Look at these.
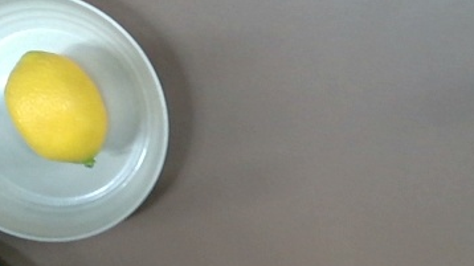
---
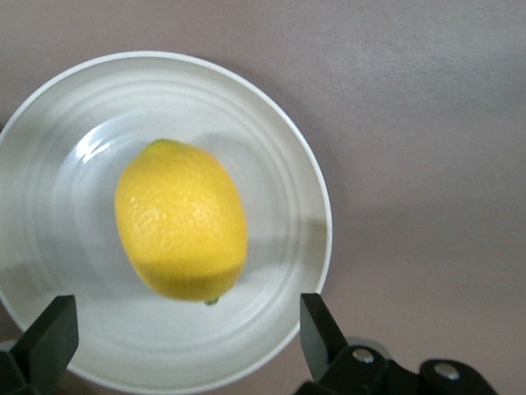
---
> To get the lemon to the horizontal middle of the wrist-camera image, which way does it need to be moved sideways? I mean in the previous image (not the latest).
Right.
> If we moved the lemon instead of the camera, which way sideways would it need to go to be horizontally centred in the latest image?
Right.
